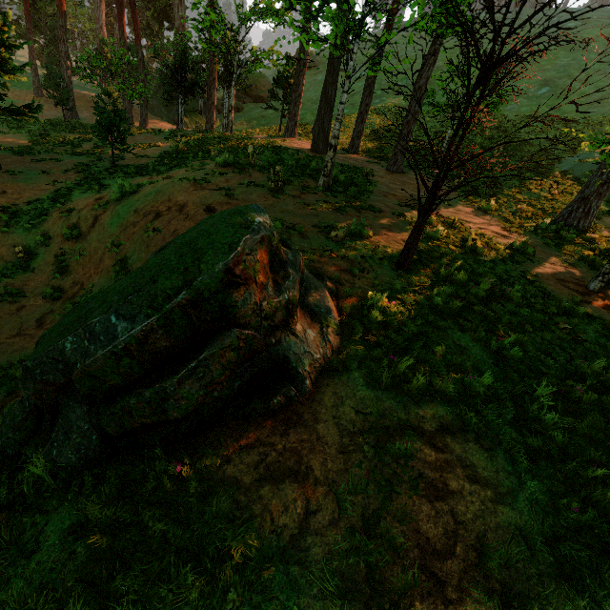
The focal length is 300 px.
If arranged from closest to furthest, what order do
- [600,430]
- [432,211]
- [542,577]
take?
[542,577], [600,430], [432,211]

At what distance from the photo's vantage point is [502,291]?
6.75 metres

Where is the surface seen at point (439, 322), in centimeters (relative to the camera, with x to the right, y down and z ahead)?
(236, 31, 535)

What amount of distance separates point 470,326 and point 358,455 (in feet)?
11.0

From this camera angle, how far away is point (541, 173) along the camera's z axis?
1739 centimetres

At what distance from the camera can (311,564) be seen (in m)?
2.61

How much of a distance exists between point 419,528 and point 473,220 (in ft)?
37.2

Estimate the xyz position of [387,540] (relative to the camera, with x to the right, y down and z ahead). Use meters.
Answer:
(0.73, 2.09, 2.70)

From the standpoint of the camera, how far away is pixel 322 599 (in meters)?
2.45

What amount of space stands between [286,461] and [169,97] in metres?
36.9

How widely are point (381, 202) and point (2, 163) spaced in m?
18.7

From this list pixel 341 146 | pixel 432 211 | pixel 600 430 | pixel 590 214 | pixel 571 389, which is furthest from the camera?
pixel 341 146

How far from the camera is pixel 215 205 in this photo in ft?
27.7

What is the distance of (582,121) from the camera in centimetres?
2644

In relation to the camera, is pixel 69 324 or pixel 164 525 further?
pixel 69 324

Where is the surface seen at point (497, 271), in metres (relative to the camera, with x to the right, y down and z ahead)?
(4.83, -0.85, 7.67)

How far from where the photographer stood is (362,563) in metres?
2.54

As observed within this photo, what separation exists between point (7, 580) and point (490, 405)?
5.46 meters

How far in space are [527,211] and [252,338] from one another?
14226 millimetres

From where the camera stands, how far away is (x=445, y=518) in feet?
9.58

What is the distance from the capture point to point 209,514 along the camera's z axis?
293cm

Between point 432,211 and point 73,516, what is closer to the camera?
point 73,516

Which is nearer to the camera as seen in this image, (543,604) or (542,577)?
(543,604)
